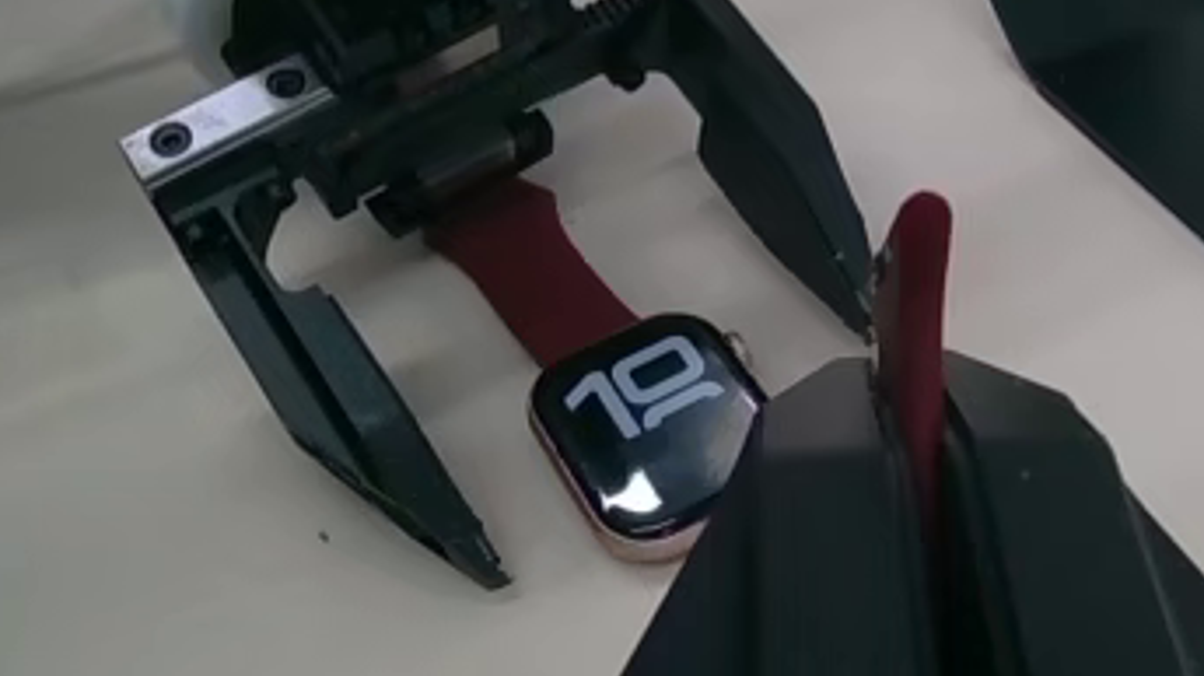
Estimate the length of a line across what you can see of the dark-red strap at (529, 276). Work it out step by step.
Physical size: about 1.9 cm
Edges: (490, 303), (574, 246)
Apparent size = sqrt((574 - 490)^2 + (303 - 246)^2) = 102 px
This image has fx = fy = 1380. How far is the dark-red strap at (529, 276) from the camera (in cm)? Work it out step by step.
Depth = focal length * physical size / apparent size = 1380 * 1.9 / 102 = 25.7 cm
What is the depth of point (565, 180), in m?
0.288
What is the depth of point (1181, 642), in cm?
6.6
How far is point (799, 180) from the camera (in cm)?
23.8
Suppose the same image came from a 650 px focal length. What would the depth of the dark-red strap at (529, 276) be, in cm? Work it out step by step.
Depth = focal length * physical size / apparent size = 650 * 1.9 / 102 = 12.1 cm
